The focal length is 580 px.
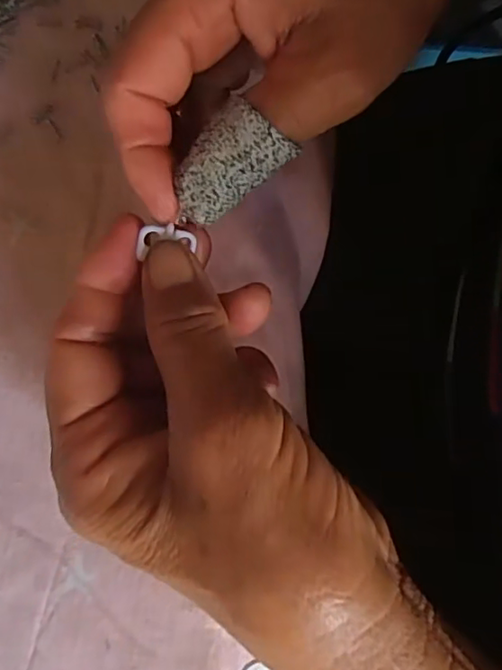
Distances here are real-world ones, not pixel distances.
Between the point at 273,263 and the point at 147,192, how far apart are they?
0.08 metres

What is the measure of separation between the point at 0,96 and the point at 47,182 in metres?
0.05

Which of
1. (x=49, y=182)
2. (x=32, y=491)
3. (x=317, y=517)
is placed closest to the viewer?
(x=317, y=517)

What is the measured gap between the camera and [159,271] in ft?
0.55

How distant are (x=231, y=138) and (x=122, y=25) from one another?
12.7 cm

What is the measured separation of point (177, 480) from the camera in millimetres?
147

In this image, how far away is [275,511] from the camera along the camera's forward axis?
137 millimetres

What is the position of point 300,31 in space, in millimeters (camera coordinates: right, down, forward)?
(14, -90, 164)

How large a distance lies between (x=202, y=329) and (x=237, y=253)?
0.269 ft

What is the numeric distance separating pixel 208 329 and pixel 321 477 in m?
0.05

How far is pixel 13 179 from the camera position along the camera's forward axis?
0.23m

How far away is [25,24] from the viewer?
0.24 m

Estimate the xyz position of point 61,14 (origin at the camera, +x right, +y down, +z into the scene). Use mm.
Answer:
(-87, -147, 246)

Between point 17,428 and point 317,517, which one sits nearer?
point 317,517

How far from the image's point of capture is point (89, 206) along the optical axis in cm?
23.3

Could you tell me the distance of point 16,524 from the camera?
0.21 meters

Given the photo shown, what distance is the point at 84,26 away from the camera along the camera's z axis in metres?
0.25

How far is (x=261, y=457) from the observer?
0.460 feet

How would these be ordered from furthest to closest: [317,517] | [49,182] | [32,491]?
[49,182], [32,491], [317,517]

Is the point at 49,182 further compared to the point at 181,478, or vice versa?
the point at 49,182

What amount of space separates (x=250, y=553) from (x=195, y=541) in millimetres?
15

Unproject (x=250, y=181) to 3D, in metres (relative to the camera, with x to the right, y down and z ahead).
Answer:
(0.000, -0.048, 0.173)
